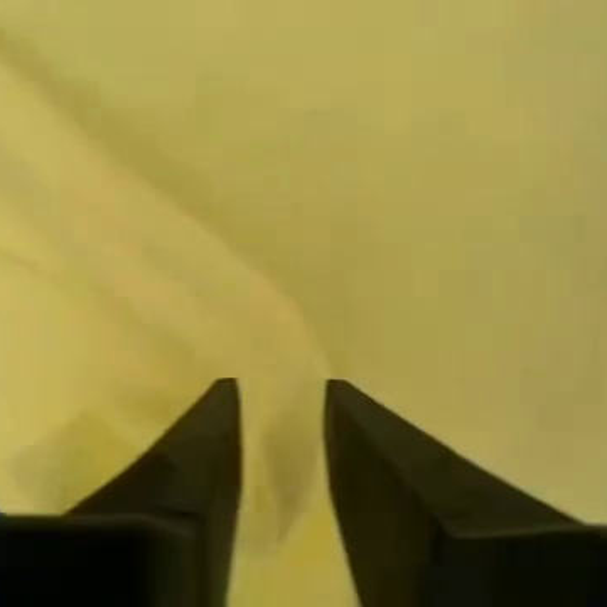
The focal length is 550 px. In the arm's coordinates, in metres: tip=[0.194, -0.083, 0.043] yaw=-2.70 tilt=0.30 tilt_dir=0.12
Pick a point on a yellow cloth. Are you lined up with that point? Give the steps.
Yellow cloth: pixel (273, 344)
Spot straight below the gripper: (310, 328)
Gap right in the picture: about -0.009 m
Gap up in the picture: about -0.006 m
Picture right, in the arm's axes = (cos(yaw), sin(yaw)) = (cos(-2.70), sin(-2.70)) = (-0.904, -0.427)
Picture up, in the arm's axes = (-sin(yaw), cos(yaw)) = (0.427, -0.904)
Move = gap right * picture right + gap up * picture up = -0.009 * (-0.904, -0.427) + (-0.006) * (0.427, -0.904) = (0.006, 0.009) m
Goal = tip + move = (0.194, -0.083) + (0.006, 0.009) = (0.200, -0.074) m
Distance to move = sqrt(0.006^2 + 0.009^2) = 0.011 m
Lined up (within 0.02 m)? 0.011 < 0.02, so yes
